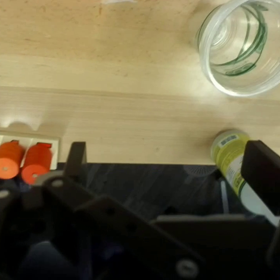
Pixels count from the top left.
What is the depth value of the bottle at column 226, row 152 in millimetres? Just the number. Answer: 440
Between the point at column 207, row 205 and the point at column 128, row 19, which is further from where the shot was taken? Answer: point at column 207, row 205
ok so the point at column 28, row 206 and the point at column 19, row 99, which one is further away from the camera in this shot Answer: point at column 19, row 99
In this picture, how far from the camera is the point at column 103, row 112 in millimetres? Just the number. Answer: 421
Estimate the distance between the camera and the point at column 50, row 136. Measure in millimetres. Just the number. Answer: 424
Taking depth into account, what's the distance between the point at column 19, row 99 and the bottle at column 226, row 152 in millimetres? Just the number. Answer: 312
